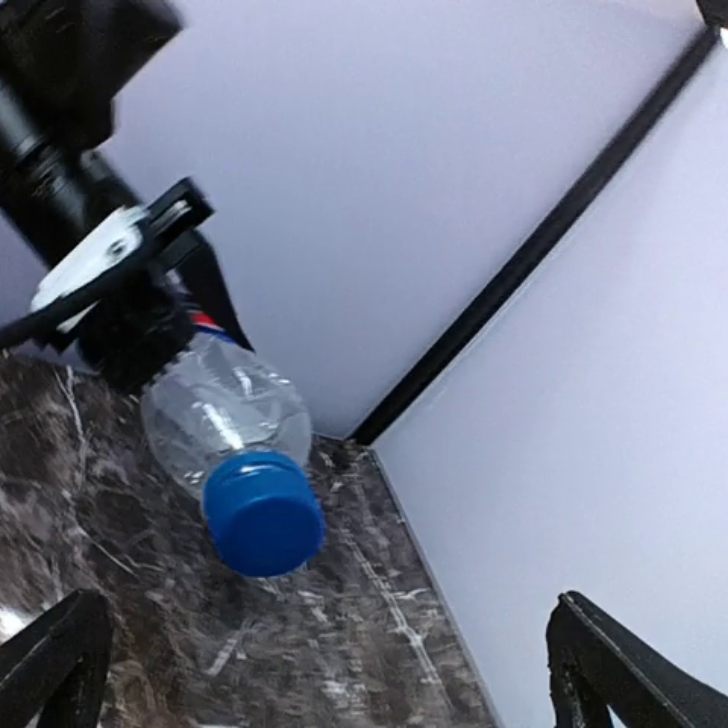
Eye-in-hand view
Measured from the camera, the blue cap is 4.8 inches away.
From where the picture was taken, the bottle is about 6.1 inches away.
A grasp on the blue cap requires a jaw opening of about 1.1 inches.
